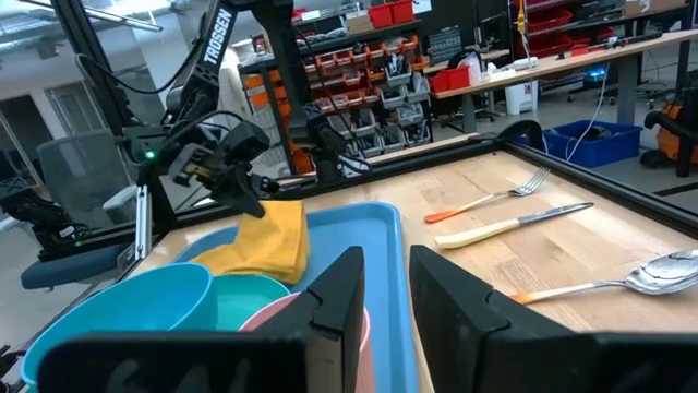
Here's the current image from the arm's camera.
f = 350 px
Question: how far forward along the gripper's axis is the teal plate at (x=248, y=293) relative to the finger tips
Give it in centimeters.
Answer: The teal plate at (x=248, y=293): 24.7 centimeters.

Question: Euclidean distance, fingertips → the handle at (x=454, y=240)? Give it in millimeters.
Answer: I estimate 335 millimeters.

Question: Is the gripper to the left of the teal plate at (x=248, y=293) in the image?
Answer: Nope.

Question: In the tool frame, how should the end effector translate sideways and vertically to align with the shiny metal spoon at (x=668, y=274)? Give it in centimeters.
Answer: It's 24.9 centimeters right and 10.3 centimeters down.

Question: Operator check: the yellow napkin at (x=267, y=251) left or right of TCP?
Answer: Left, that's it.

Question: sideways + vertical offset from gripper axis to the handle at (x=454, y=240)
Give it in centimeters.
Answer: Shift 11.3 centimeters right and 14.0 centimeters down.

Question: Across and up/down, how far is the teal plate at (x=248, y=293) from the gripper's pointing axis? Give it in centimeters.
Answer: Shift 13.0 centimeters left and 19.1 centimeters down.

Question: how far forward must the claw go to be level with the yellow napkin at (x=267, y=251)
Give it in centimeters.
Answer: 30.5 centimeters or so.

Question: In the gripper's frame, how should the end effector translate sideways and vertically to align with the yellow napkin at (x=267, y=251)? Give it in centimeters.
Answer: Go 11.8 centimeters left and 16.8 centimeters down.

